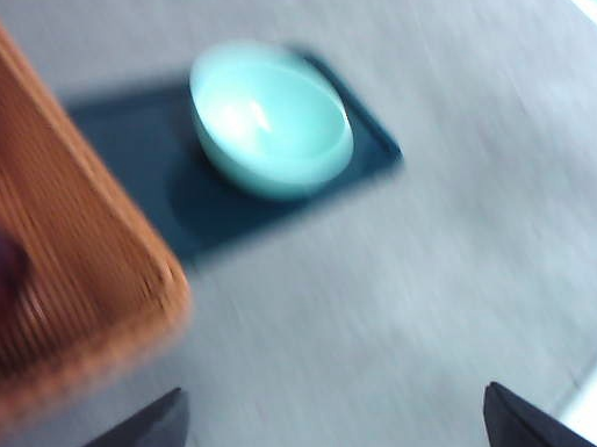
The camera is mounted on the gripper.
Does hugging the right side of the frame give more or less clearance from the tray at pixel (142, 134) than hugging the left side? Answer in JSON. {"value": "more"}
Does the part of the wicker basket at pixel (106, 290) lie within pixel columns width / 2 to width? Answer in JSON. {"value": "no"}
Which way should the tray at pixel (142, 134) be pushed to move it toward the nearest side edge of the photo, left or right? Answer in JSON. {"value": "left"}
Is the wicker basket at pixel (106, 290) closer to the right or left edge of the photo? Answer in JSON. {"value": "left"}
